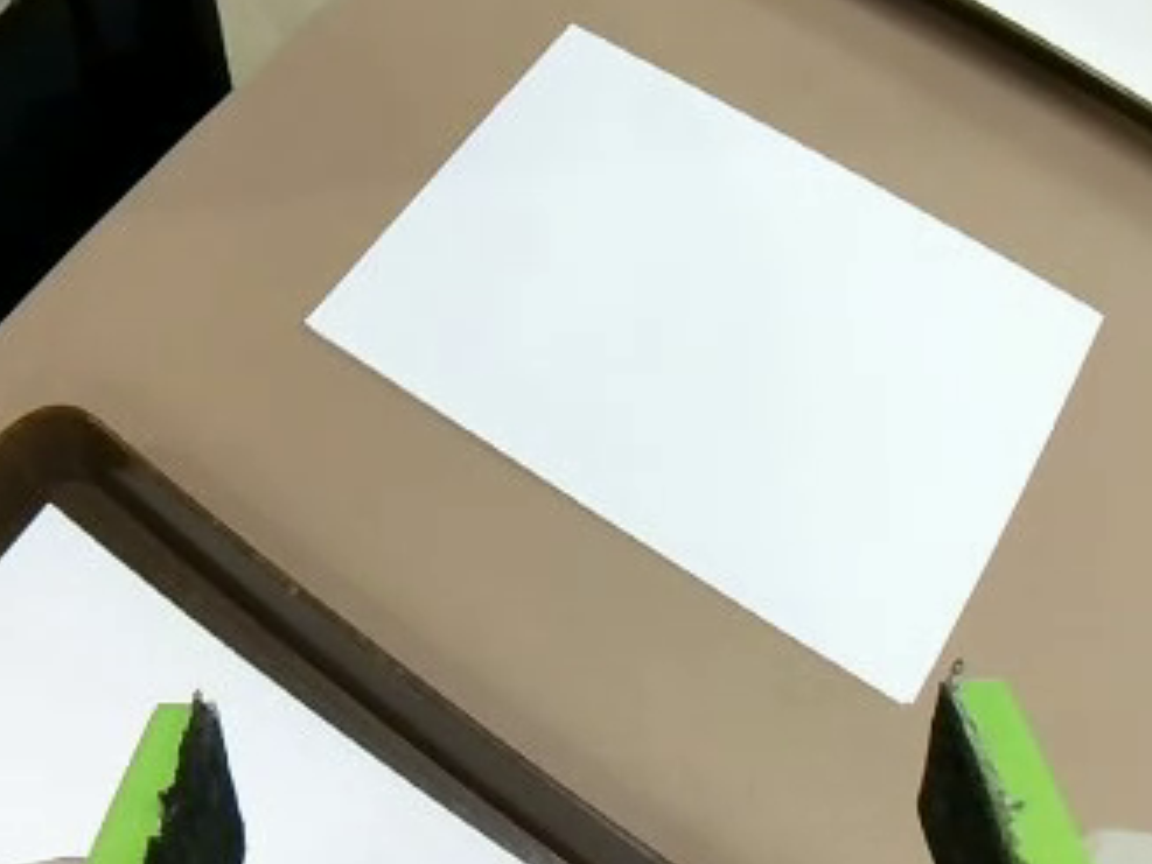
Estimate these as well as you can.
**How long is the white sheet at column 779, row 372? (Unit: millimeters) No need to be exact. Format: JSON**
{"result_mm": 299}

